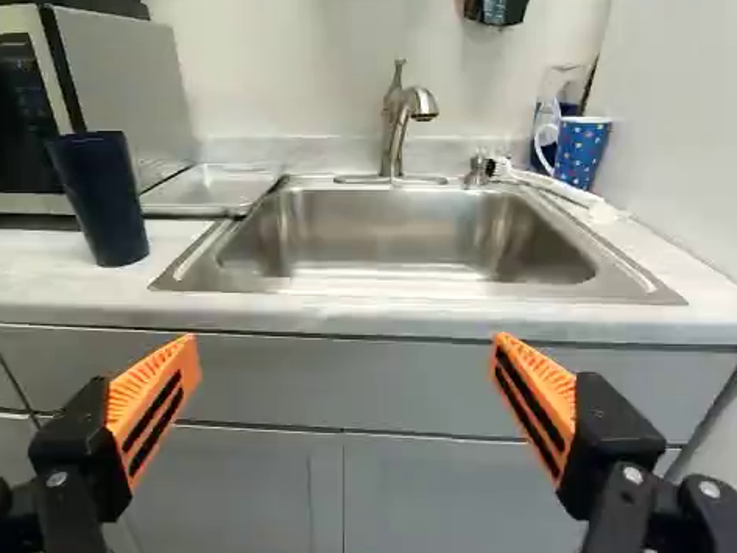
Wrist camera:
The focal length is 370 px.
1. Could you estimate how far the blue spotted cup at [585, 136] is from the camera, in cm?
Close to 66.5 centimeters.
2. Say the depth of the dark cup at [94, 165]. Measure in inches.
Depth: 16.3 inches.
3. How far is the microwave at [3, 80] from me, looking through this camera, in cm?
The microwave at [3, 80] sits about 48.2 centimeters away.
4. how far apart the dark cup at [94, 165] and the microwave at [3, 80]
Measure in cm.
Just about 23.1 centimeters.
